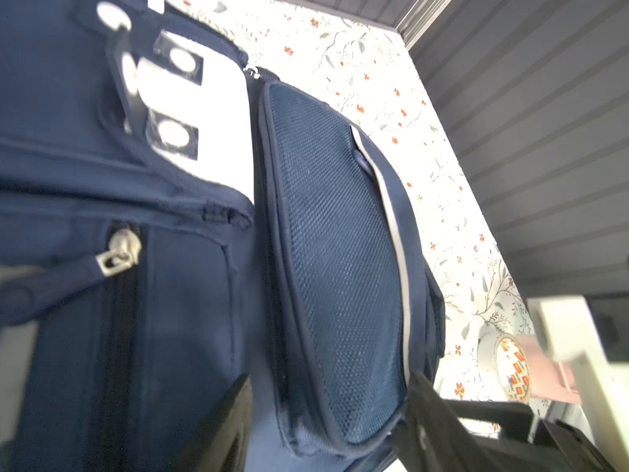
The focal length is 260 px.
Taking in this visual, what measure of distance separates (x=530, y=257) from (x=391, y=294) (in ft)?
1.618

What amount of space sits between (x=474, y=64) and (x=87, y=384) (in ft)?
2.216

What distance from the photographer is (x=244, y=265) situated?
0.458 feet

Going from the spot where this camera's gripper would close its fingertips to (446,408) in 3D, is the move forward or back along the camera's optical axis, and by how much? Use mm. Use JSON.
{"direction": "back", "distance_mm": 22}

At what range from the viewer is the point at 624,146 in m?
0.369

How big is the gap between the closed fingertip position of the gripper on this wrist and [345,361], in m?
0.047

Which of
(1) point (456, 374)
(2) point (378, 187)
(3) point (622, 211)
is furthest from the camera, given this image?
(3) point (622, 211)

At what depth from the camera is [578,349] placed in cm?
12.1

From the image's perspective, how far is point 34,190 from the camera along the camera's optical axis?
101 millimetres

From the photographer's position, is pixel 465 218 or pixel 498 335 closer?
pixel 498 335

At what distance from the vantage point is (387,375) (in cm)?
15.3

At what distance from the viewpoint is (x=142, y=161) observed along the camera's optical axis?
0.120 m

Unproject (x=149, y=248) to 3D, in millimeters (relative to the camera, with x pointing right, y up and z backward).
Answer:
(-69, -5, -115)

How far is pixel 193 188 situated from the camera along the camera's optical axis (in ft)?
0.421

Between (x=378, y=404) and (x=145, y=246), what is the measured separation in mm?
136

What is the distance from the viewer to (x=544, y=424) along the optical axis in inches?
5.99

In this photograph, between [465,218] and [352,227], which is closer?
[352,227]

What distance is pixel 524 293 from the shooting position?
52.3 centimetres

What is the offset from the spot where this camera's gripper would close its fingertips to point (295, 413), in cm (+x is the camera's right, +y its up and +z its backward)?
(-1.3, -2.7, -3.0)

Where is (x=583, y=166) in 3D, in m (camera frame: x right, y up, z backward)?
(0.444, 0.106, -0.411)

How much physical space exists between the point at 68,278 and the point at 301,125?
157mm

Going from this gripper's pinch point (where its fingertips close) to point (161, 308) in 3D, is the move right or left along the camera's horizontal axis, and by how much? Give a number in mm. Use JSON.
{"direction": "left", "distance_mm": 66}

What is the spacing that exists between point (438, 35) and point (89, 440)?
28.86 inches

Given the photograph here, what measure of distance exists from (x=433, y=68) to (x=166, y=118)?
0.624 m

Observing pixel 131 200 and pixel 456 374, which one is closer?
pixel 131 200

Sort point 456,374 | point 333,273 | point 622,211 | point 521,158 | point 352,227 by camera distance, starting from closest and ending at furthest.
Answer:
point 333,273 → point 352,227 → point 456,374 → point 622,211 → point 521,158

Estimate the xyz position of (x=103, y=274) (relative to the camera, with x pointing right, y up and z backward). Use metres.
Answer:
(-0.078, -0.013, -0.102)
